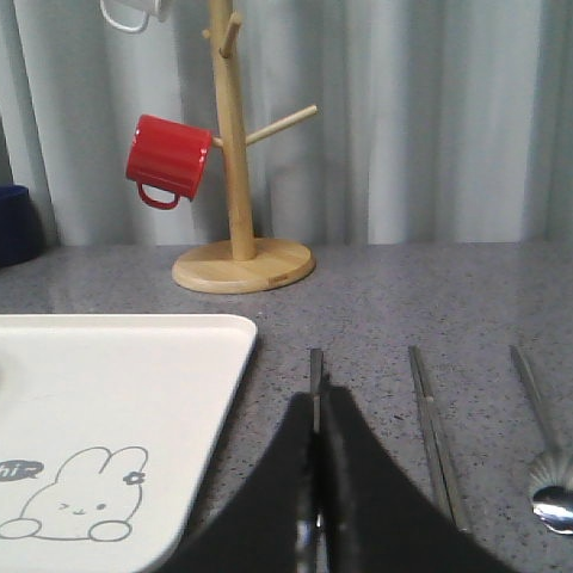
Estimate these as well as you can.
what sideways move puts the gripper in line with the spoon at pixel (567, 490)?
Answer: About 12.5 cm to the right.
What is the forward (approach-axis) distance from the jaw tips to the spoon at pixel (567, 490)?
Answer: 14.3 cm.
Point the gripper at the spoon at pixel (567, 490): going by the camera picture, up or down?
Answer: Go down.
